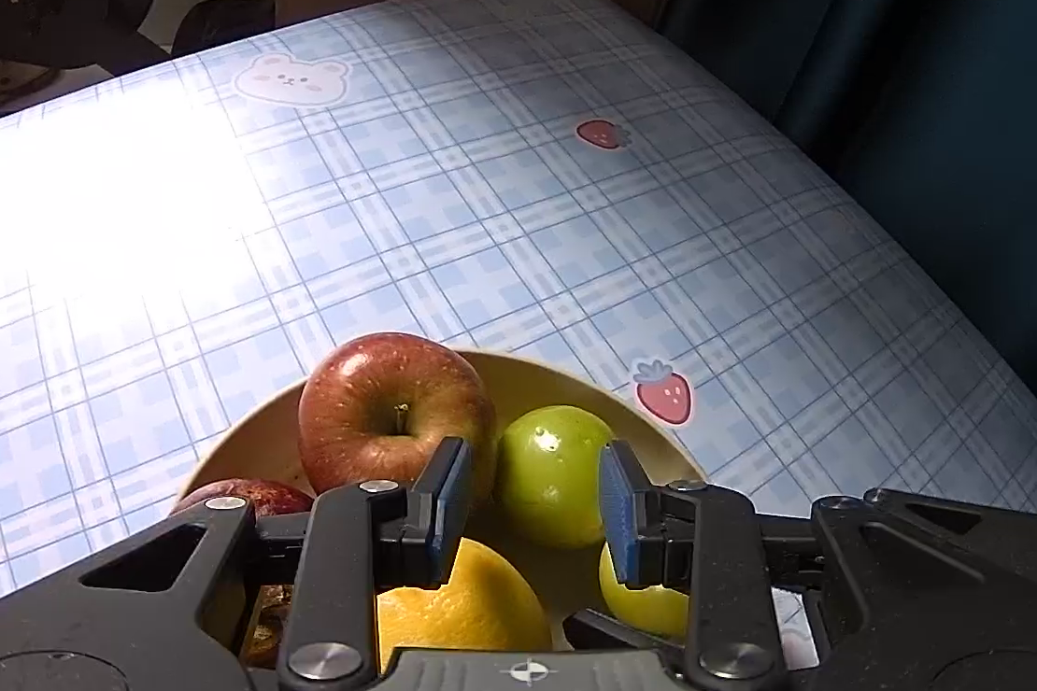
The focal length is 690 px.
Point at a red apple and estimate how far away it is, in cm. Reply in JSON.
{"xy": [376, 409], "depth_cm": 17.4}
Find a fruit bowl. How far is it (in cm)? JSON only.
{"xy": [256, 447], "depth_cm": 18.7}
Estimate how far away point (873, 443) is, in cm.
26.9
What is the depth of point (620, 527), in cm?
10.6
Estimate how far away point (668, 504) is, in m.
0.104
